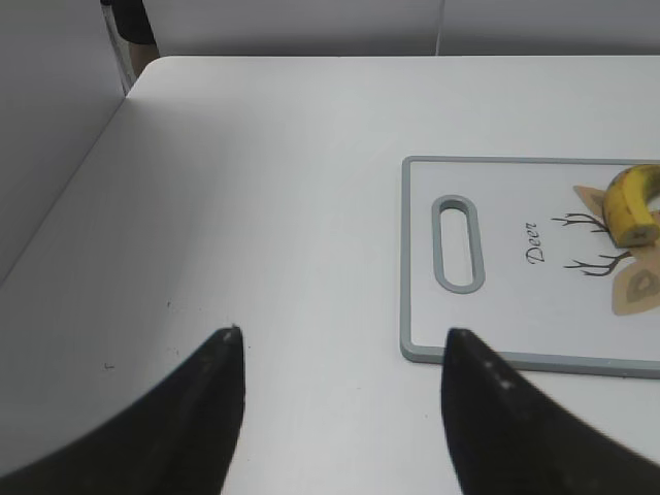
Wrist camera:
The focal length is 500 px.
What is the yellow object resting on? The board with the grey edge
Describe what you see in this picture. A yellow object rests on a white board with a grey edge and a deer design, which lies on a white table, with two dark blurry gripper fingers at the bottom.
Distance to the point at x=231, y=61 exceeds distance to the board at x=495, y=321 by how much? Just about 30.4 centimeters.
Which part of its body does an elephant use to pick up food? An elephant picks up food with its trunk.
What's the distance from my viewpoint to the point at x=625, y=298? Maybe 39.6 centimeters.
